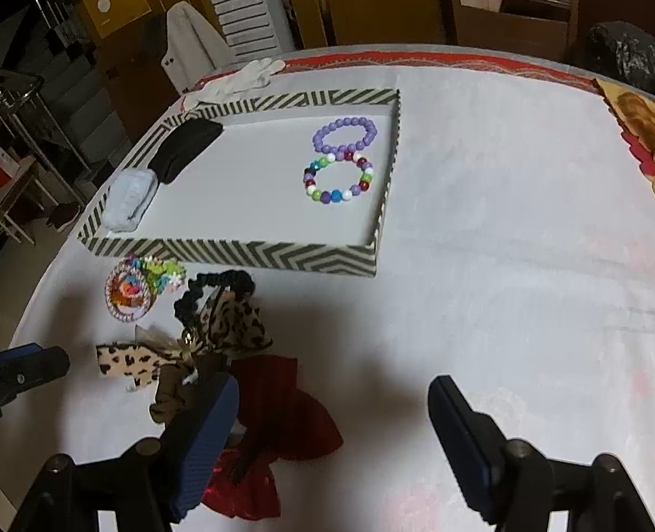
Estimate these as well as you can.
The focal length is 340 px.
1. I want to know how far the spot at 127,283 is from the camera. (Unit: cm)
About 28 cm.
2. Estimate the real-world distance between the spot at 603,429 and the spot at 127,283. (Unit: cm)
About 41 cm.
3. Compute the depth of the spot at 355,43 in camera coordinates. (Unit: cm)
About 88 cm.
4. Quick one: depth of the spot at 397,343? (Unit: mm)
About 212 mm.
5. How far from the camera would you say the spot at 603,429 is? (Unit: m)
About 0.14 m.
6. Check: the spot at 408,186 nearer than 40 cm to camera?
Yes.
